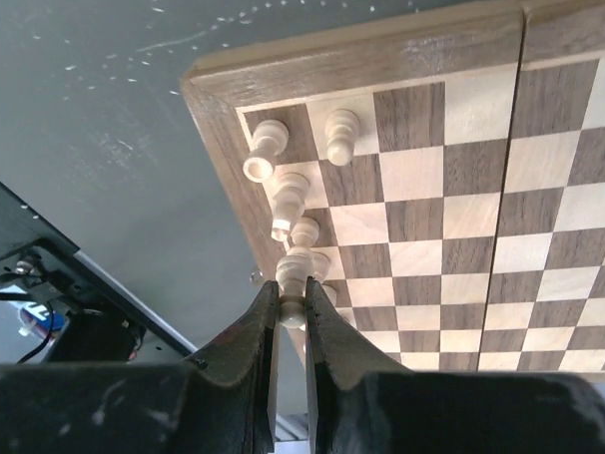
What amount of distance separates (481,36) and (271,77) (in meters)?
0.09

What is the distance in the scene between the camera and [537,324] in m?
0.26

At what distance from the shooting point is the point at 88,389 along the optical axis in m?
0.03

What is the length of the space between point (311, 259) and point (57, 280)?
0.28 metres

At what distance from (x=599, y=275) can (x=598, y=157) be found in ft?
0.29

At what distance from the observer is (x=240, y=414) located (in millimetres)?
48

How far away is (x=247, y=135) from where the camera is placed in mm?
191

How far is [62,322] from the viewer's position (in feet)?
1.19

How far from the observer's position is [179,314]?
1.176ft

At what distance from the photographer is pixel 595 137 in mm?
169

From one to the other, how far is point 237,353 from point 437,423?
0.05 meters

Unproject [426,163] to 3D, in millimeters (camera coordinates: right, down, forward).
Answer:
(60, -31, 188)

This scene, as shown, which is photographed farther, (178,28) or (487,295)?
(487,295)

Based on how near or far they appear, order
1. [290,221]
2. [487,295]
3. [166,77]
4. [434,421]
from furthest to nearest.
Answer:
[487,295]
[166,77]
[290,221]
[434,421]

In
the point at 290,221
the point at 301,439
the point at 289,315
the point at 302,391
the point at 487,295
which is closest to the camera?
the point at 289,315

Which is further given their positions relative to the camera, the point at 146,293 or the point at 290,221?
the point at 146,293

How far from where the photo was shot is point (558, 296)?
9.50 inches

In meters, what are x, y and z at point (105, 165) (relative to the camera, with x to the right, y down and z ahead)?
(-0.125, -0.039, 0.248)

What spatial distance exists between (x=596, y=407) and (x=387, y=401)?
1.9cm

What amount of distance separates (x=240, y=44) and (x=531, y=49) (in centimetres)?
12.5

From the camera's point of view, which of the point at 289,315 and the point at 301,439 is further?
the point at 301,439

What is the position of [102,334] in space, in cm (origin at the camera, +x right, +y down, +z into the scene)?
(-16.8, 9.0, 32.4)

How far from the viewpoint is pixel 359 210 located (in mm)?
214
